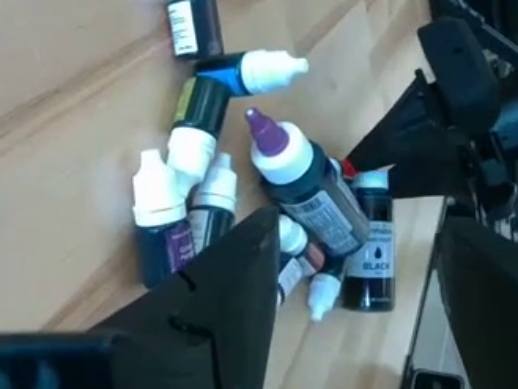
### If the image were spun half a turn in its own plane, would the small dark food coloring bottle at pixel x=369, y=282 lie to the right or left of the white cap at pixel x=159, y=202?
left

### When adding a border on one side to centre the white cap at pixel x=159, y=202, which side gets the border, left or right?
left

